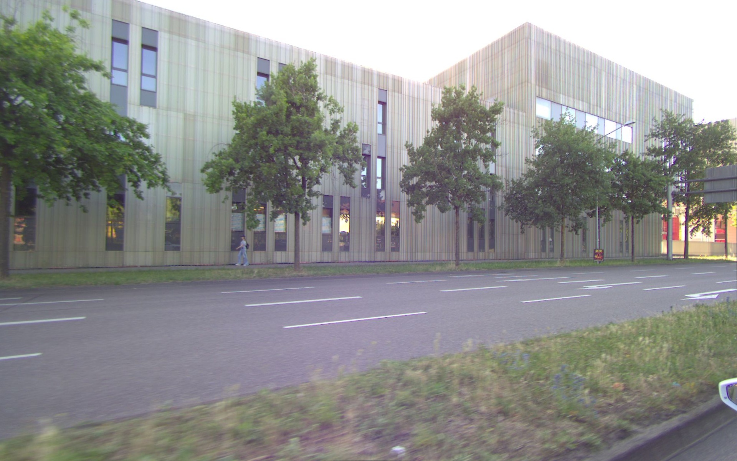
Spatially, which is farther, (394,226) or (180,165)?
(394,226)

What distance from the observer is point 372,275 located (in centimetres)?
1657

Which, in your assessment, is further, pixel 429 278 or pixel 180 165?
pixel 180 165

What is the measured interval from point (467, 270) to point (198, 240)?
15138 millimetres

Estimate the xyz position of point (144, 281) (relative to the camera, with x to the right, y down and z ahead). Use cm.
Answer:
(-785, 161, 1306)

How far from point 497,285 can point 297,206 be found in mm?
9048

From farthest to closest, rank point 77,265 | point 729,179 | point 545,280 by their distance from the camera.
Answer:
point 729,179
point 77,265
point 545,280

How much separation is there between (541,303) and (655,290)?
5053 millimetres

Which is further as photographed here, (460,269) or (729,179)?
(729,179)

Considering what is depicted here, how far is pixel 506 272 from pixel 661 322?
13594mm

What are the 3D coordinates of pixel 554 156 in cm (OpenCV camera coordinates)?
(1193, -476, 2455)

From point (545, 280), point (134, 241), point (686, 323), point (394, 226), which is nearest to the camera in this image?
point (686, 323)

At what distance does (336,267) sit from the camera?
698 inches

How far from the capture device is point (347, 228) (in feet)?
86.1

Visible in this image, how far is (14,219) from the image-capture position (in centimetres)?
1756

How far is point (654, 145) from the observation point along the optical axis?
40.4 meters

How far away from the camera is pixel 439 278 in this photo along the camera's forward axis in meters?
15.2

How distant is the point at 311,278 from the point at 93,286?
729cm

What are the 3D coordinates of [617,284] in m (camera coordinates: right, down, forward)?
(8.35, 1.68, 12.85)

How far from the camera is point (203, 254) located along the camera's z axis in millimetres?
21635

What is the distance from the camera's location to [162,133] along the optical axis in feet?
67.8

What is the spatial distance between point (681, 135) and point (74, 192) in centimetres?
4682

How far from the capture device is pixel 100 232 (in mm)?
19203
